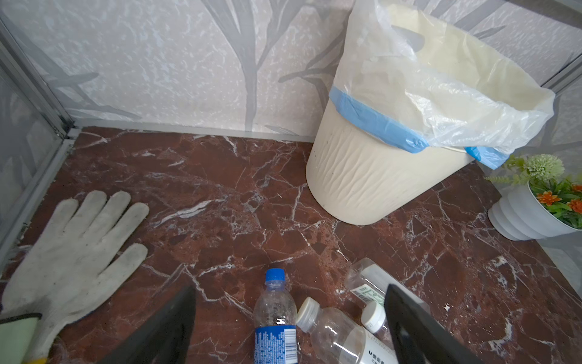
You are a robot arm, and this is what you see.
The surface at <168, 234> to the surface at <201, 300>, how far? 117 mm
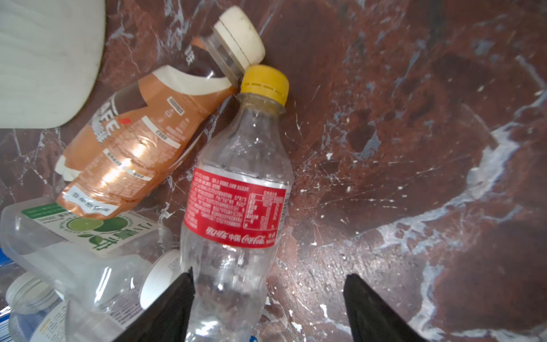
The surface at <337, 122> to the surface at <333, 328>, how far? 143 mm
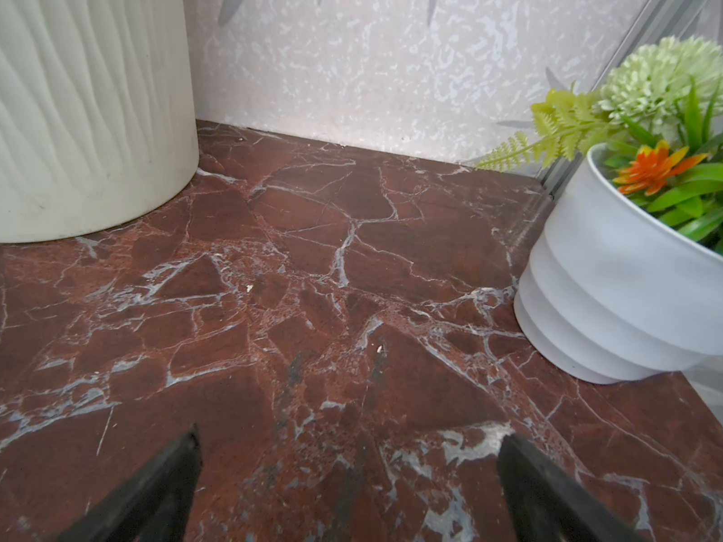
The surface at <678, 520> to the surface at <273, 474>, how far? 224 mm
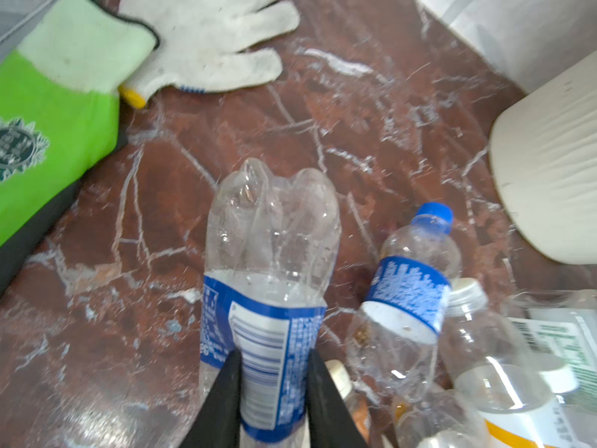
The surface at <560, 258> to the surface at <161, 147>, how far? 485 mm
